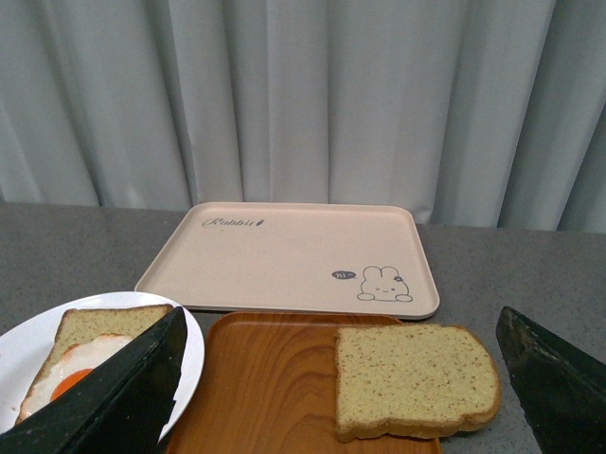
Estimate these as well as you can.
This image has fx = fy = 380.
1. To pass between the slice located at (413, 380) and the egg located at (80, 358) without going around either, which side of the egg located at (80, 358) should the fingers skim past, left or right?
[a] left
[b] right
[b] right
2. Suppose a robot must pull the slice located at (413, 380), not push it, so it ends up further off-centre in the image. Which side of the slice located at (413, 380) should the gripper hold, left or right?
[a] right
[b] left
[a] right
